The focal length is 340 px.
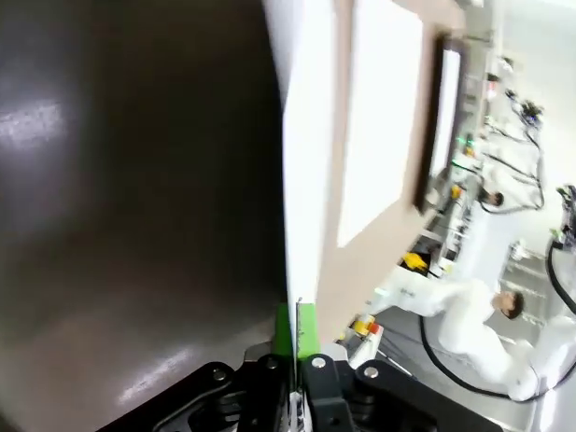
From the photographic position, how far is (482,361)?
85.0 cm

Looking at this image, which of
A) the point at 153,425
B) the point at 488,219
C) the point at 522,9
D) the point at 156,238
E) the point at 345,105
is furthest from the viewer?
the point at 522,9

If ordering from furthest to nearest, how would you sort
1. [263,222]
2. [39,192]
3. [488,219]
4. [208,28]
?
[488,219] > [263,222] > [208,28] > [39,192]

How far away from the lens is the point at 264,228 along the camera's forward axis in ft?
0.877

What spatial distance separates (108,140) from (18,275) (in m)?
0.078

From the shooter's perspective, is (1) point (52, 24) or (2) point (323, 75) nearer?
(1) point (52, 24)

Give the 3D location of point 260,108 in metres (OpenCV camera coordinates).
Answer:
(-0.018, -0.072, 0.219)

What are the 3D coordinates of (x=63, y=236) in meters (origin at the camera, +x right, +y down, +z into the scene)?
(-0.106, 0.009, 0.134)

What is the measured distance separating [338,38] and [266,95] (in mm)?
110

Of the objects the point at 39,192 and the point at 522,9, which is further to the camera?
the point at 522,9

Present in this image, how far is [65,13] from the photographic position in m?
0.100

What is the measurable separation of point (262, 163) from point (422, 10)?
1.319 feet

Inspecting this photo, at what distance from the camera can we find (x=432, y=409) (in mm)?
78

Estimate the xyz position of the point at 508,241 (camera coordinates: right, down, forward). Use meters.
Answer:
(1.624, 0.181, 2.111)

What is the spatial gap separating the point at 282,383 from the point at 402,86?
44.5 centimetres

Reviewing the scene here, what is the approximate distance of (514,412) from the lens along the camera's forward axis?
8.934ft

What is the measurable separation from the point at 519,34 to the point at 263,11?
5.045 metres

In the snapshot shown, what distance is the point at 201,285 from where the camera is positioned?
0.227m

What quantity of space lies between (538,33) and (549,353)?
456.3 cm

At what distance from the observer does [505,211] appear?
218.4 cm

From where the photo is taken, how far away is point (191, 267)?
214mm

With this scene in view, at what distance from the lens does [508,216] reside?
2.163m

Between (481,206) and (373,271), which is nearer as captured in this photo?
(373,271)
